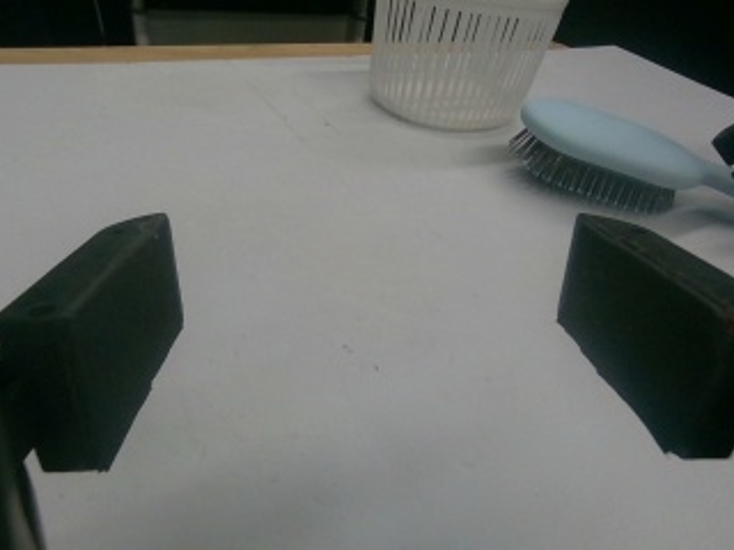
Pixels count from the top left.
### I'm trying to tell which is farther from the camera, the point at (152, 503) or the point at (670, 223). Reply in plain English.
the point at (670, 223)

### The point at (425, 106) and the point at (274, 452): which one is nearer to the camera? Reply in plain English.
That would be the point at (274, 452).

### Farther one, the point at (319, 367) or the point at (157, 457)? Reply in plain English.
The farther one is the point at (319, 367).

### What depth would a depth sensor at the camera report for the point at (283, 101)? Reply in plain English.
Around 369 mm.

